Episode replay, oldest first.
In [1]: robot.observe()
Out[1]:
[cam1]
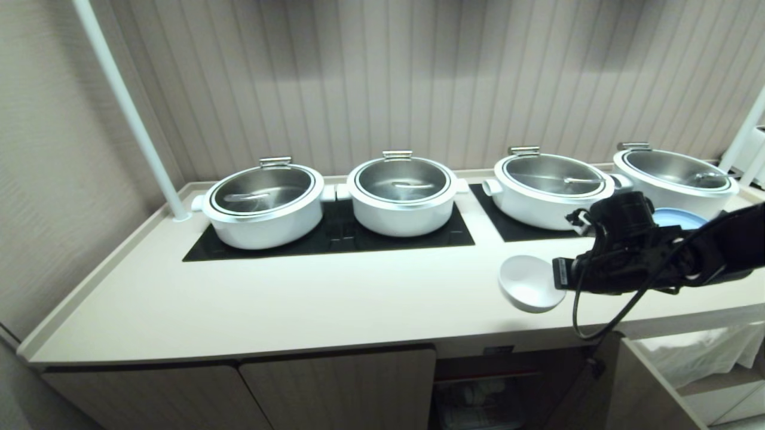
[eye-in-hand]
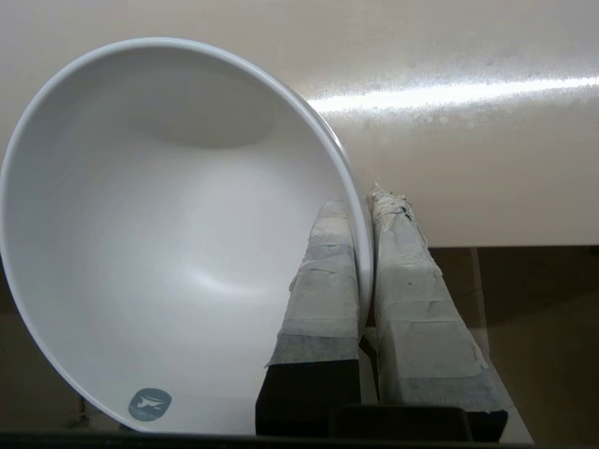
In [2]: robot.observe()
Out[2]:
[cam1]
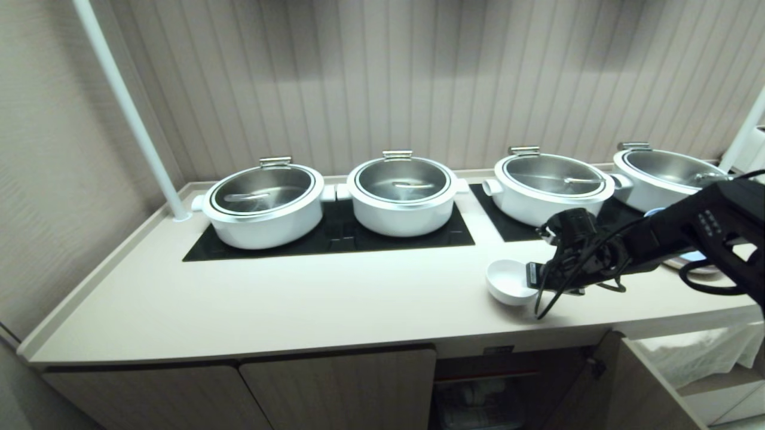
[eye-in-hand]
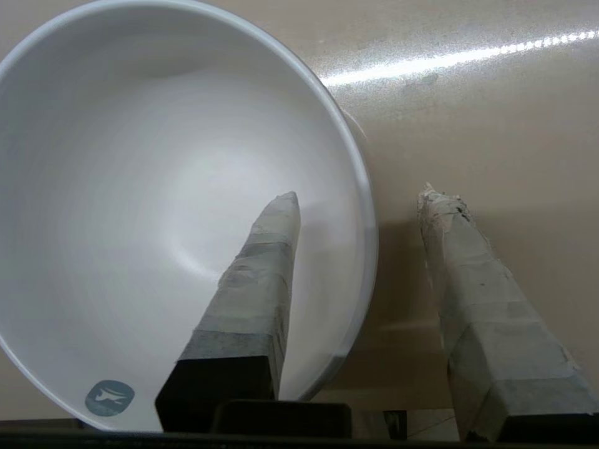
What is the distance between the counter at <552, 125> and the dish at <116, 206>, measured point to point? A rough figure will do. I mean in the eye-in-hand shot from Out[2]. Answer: The distance is about 6 inches.
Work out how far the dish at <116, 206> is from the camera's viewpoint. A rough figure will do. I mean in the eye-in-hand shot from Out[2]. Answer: Roughly 6 inches.
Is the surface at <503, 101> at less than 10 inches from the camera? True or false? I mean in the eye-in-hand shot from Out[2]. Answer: True.
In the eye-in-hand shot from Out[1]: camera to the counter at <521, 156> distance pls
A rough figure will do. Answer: I'd say 8 inches.
